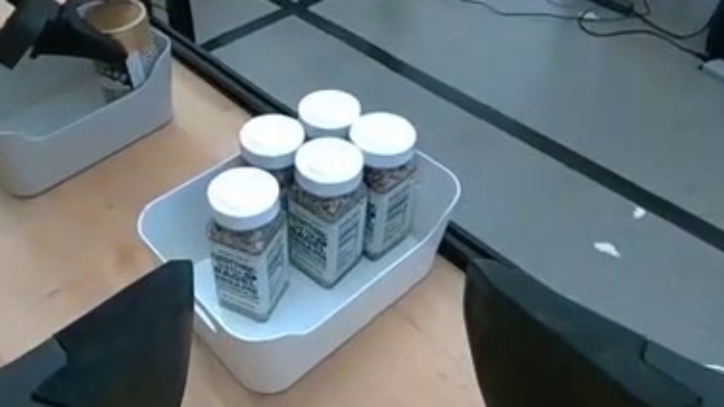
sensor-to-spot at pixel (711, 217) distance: 6 feet
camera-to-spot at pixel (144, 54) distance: 2 feet
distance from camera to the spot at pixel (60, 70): 2 feet
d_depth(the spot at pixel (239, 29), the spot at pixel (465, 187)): 2 feet
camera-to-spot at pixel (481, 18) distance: 8 feet
